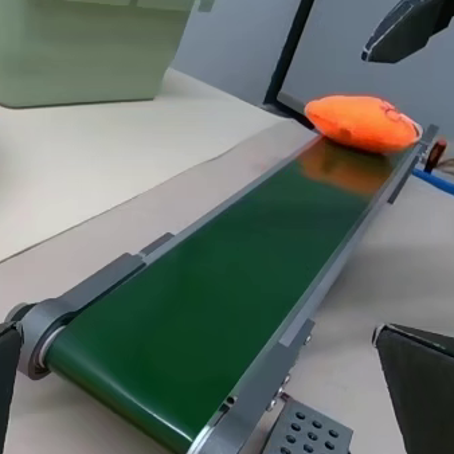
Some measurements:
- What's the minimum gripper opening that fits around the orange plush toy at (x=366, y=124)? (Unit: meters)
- Looks like 0.052 meters.
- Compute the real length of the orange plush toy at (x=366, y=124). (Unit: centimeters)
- My estimate is 12.1 centimeters.
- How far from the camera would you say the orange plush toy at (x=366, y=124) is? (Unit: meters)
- Approximately 0.525 meters.
